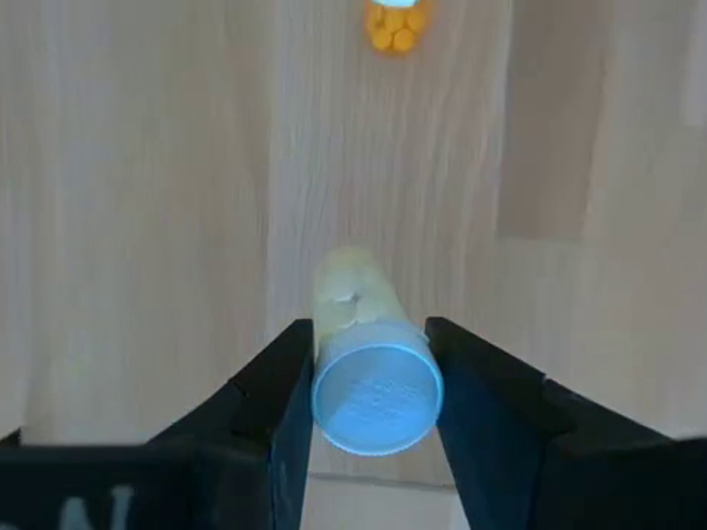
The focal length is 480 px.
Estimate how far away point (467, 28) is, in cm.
17.3
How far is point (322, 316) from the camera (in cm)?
11.4
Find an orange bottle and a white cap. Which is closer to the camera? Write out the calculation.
Orange bottle: at (399, 42), depth ≈ 16.9 cm
White cap: at (378, 378), depth ≈ 9.0 cm
Depths: 9.0 < 16.9
Closer: white cap
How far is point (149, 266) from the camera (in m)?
0.200
